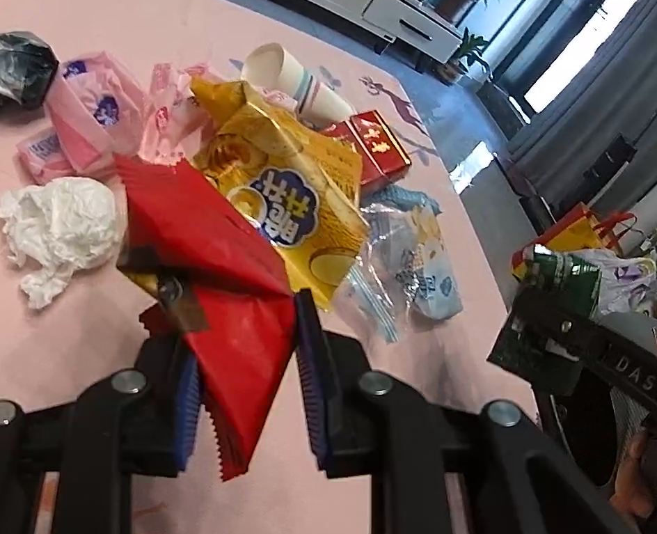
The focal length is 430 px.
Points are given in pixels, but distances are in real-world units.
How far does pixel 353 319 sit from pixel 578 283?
0.150 metres

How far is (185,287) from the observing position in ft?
0.323

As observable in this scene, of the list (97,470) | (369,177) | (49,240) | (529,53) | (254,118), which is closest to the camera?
(97,470)

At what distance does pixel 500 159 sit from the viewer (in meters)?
2.296

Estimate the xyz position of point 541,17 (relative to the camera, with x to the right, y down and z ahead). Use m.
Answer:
(1.682, -1.709, 2.489)

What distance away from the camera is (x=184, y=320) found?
94 millimetres

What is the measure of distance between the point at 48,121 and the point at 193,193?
19.8cm

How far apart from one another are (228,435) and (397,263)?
0.216 metres

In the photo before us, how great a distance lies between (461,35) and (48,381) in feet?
8.724

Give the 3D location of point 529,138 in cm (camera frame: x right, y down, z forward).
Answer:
(131.4, -74.8, 242.3)

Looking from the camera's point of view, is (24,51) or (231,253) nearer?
(231,253)

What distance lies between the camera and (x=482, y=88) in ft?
9.445

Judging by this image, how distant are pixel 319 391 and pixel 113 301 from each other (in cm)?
15.8

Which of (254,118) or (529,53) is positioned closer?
(254,118)

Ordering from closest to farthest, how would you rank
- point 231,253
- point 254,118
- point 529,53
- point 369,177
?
point 231,253, point 254,118, point 369,177, point 529,53

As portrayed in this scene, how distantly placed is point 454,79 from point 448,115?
0.563 m

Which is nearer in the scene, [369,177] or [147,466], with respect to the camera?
[147,466]

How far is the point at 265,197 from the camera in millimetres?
227

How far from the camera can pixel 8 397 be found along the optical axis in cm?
14.3

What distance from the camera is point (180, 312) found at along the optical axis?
3.74 inches

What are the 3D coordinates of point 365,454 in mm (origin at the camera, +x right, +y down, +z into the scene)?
(8, 33, 71)

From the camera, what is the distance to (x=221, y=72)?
1.198ft

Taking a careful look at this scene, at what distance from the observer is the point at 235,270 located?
100 mm
